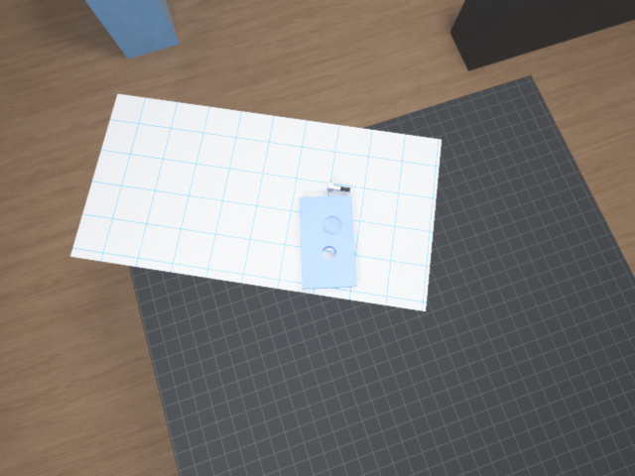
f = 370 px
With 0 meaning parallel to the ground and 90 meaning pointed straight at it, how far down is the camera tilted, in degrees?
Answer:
around 78°
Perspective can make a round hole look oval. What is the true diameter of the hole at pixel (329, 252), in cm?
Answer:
around 2 cm
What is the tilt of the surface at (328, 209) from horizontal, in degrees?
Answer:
around 0°
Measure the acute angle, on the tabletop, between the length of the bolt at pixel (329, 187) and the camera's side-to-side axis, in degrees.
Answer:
around 9°
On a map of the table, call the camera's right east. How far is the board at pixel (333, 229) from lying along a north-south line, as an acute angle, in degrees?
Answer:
around 3°
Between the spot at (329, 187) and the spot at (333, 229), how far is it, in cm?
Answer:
around 7 cm
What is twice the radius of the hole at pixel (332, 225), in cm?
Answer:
around 3 cm
